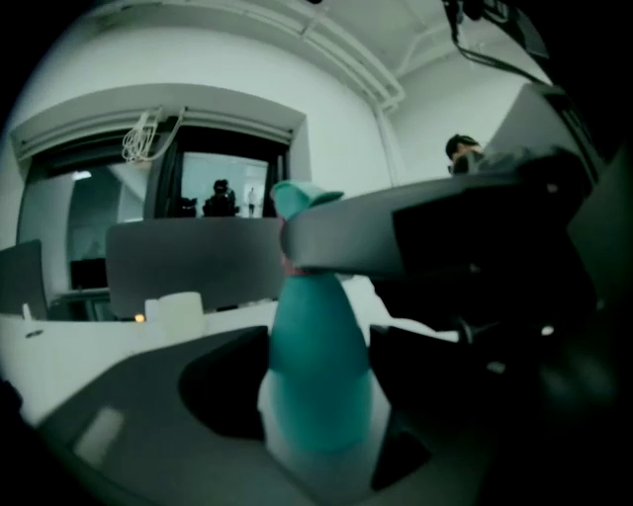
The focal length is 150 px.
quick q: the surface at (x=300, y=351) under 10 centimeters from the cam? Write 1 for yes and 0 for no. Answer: 1
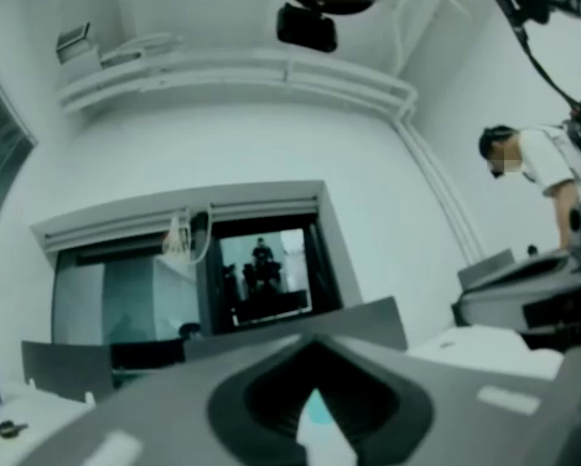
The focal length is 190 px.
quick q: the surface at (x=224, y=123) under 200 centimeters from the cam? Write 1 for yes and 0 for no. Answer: 1
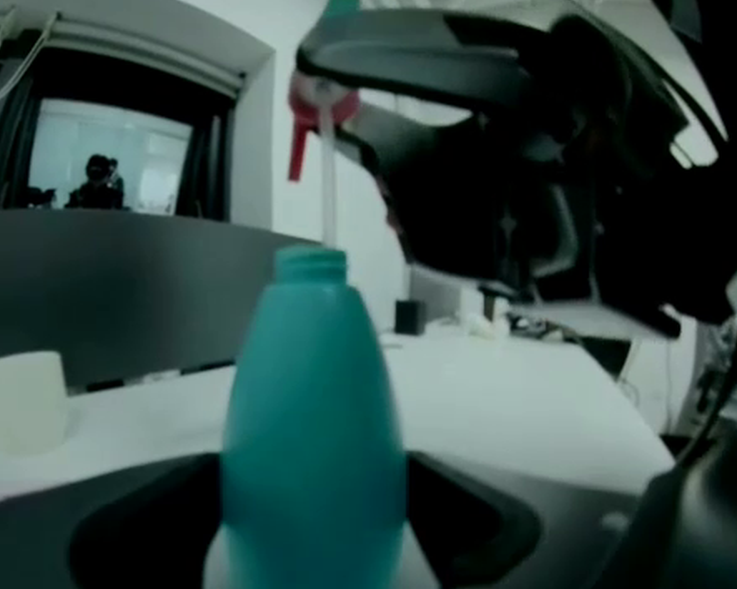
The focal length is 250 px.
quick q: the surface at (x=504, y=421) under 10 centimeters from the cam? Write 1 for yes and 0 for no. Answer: 0
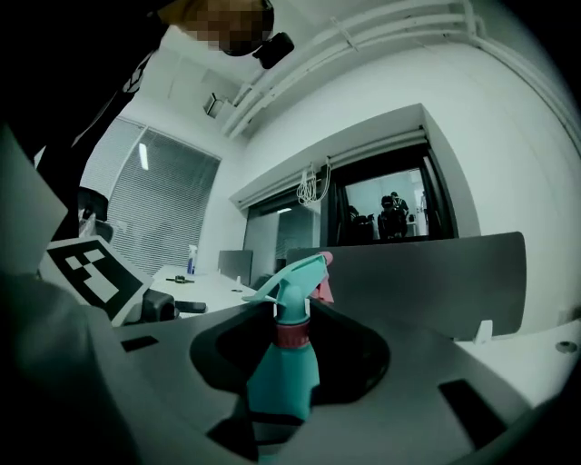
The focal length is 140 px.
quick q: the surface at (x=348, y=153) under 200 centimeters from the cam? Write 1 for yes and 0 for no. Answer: 1
